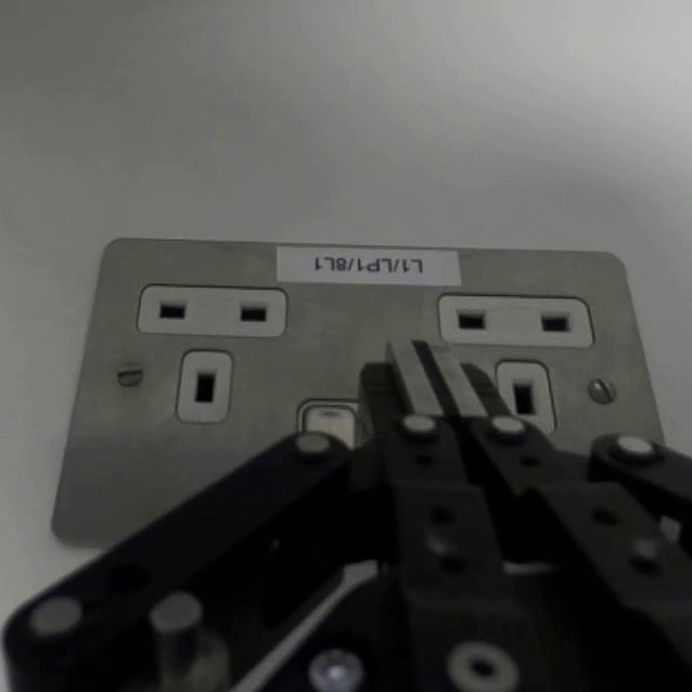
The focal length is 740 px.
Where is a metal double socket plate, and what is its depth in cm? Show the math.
Pixel: (155, 452)
Edge pixels: (74, 399), (629, 295)
Span in pixels = √((629 - 74)² + (399 - 295)²) = 565 px
Actual span ≈ 15.1 cm
Depth = focal length × actual span / span in pixels = 740 × 15.1 / 565 = 19.8 cm
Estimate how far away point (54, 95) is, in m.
0.245
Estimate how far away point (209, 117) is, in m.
0.239
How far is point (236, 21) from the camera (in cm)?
26.2
